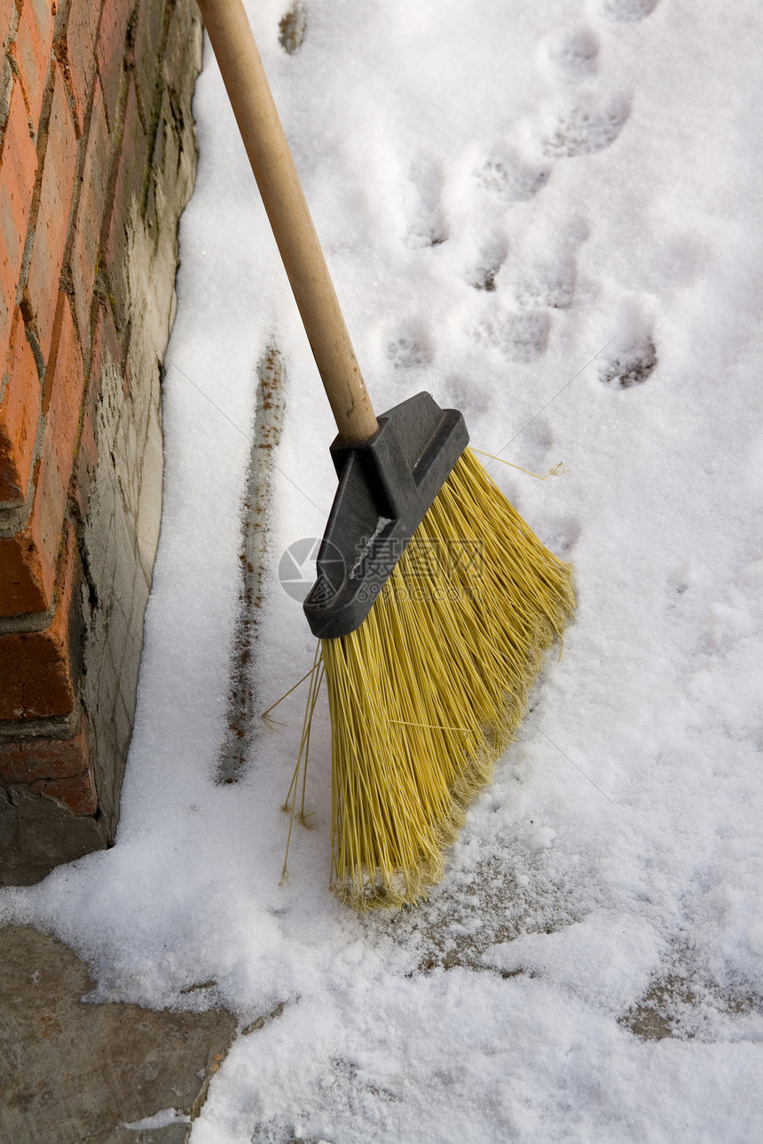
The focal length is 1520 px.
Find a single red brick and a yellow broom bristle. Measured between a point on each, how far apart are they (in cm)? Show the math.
Single red brick: at (51, 216), depth ≈ 90.2 cm
Yellow broom bristle: at (435, 686), depth ≈ 98.8 cm
Difference across the image ≈ 36.7 cm
Depth difference = 98.8 - 90.2 = 8.6 cm
Straight-line distance = sqrt(difference across the image^2 + depth difference^2) = sqrt(36.7^2 + 8.6^2) = 37.7 cm
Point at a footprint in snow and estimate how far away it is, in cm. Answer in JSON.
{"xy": [424, 206], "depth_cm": 126.7}
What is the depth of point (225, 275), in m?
1.234
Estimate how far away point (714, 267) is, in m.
1.183
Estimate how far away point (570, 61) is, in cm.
130.3
